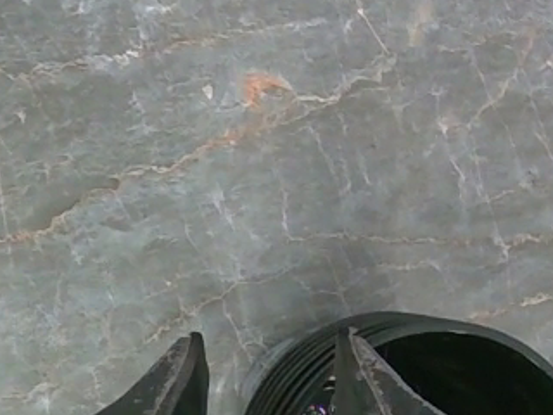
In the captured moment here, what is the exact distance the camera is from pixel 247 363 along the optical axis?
0.299 metres

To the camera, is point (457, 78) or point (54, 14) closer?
point (54, 14)

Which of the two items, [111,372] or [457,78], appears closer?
[111,372]

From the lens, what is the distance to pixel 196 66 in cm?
30.4

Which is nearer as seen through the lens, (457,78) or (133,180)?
(133,180)

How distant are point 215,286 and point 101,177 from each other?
6.2 cm

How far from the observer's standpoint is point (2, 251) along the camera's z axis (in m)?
0.284

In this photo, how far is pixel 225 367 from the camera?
0.975ft

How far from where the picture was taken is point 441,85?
323 millimetres

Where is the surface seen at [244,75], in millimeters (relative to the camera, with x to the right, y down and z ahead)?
(-13, -53, 308)

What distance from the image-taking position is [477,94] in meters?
0.326

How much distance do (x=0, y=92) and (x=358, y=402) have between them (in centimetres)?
22.6

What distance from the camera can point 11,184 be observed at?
0.287m

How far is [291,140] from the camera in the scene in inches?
12.16

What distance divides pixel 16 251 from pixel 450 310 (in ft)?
0.585

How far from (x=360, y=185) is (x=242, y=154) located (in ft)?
0.166

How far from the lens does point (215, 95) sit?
0.305 m

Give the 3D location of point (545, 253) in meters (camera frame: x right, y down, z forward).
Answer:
(0.118, 0.020, 0.327)

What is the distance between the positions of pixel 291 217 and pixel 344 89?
0.058 m

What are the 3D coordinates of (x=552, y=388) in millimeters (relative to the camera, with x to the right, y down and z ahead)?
(74, 49, 198)

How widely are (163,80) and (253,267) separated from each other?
8.2 cm
